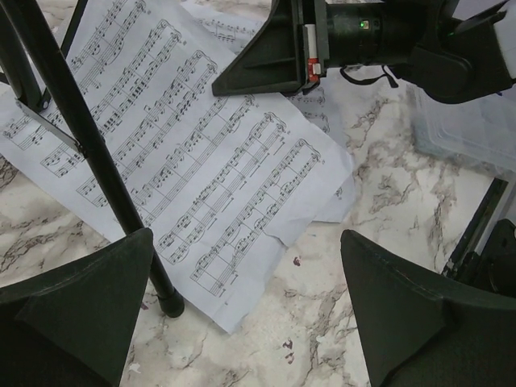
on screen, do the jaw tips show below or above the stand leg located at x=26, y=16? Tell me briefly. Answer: In the picture, the jaw tips are below the stand leg located at x=26, y=16.
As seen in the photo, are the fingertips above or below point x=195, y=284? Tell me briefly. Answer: The fingertips appear above point x=195, y=284 in the photo.
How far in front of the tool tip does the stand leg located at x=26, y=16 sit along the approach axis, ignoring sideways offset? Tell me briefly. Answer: Approximately 6.3 centimeters.
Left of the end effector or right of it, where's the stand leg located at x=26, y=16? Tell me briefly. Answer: Left, I think.
